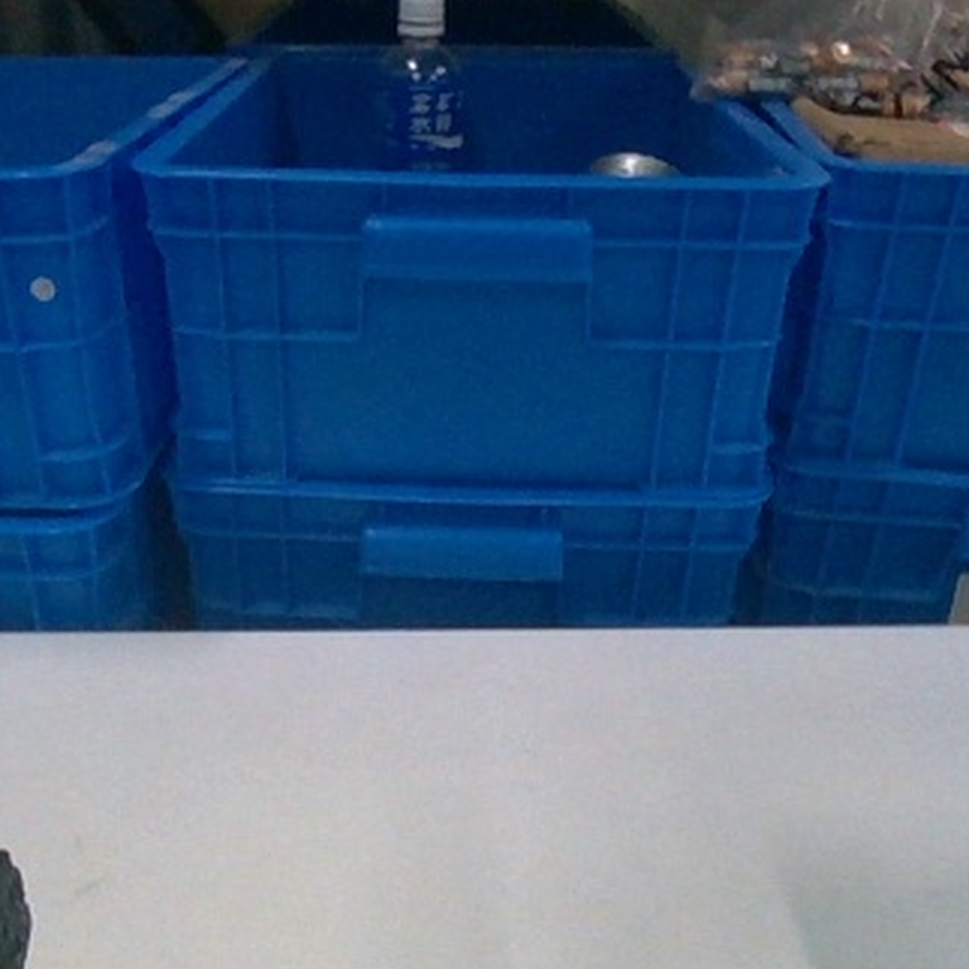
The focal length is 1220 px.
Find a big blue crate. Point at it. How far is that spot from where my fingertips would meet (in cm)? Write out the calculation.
Where the fingertips would meet: pixel (533, 868), depth ≈ 10.0 cm
Big blue crate: pixel (525, 320), depth ≈ 57.5 cm
Forward = object depth - fingertip depth = 57.5 - 10.0 = 47.5 cm
Right of the fingertips ≈ 3.7 cm
Down from the fingertips ≈ -15.1 cm
Straight-line distance = √(forward² + right² + down²) = √(47.5² + 3.7² + (-15.1)²) = 50.0 cm
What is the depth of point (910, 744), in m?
0.527
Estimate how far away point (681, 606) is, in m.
0.656
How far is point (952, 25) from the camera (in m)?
0.761
